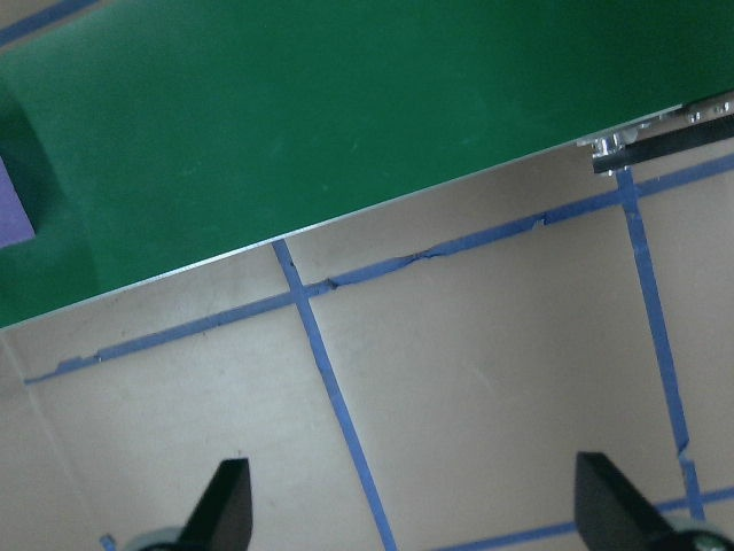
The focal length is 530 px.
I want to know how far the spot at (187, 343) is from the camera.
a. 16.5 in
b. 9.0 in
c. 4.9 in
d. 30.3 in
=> a
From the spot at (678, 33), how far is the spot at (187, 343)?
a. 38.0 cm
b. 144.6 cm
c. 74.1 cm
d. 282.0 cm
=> a
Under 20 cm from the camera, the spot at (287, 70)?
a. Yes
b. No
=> b
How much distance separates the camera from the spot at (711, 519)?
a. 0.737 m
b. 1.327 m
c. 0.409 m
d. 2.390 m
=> c
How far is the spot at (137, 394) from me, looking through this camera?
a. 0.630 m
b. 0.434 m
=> b
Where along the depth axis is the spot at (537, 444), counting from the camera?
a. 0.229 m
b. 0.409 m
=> b
